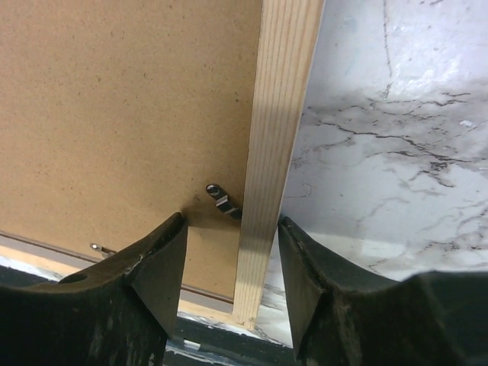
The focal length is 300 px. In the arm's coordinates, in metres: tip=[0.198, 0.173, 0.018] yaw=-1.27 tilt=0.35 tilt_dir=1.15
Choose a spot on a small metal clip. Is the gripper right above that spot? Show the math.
Small metal clip: pixel (216, 191)
Spot straight below the gripper: (235, 221)
Error right in the picture ≈ -0.008 m
Error up in the picture ≈ 0.018 m
Picture right, in the arm's axes = (cos(yaw), sin(yaw)) = (cos(-1.27), sin(-1.27)) = (0.296, -0.955)
Picture up, in the arm's axes = (-sin(yaw), cos(yaw)) = (0.955, 0.296)
Move = error right × picture right + error up × picture up = -0.008 × (0.296, -0.955) + 0.018 × (0.955, 0.296) = (0.015, 0.013) m
Goal = tip + move = (0.198, 0.173) + (0.015, 0.013) = (0.213, 0.186) m
Length of the move = √(0.015² + 0.013²) = 0.01985 m
Lined up (within 0.02 m)? 0.01985 < 0.02, so yes
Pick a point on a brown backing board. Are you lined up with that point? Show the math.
Brown backing board: pixel (126, 95)
Spot straight below the gripper: (235, 221)
Error right in the picture ≈ -0.044 m
Error up in the picture ≈ 0.062 m
Picture right, in the arm's axes = (cos(yaw), sin(yaw)) = (cos(-1.27), sin(-1.27)) = (0.296, -0.955)
Picture up, in the arm's axes = (-sin(yaw), cos(yaw)) = (0.955, 0.296)
Move = error right × picture right + error up × picture up = -0.044 × (0.296, -0.955) + 0.062 × (0.955, 0.296) = (0.046, 0.060) m
Goal = tip + move = (0.198, 0.173) + (0.046, 0.060) = (0.244, 0.233) m
Length of the move = √(0.046² + 0.060²) = 0.076 m
Lined up (within 0.02 m)? 0.076 ≥ 0.02, so no
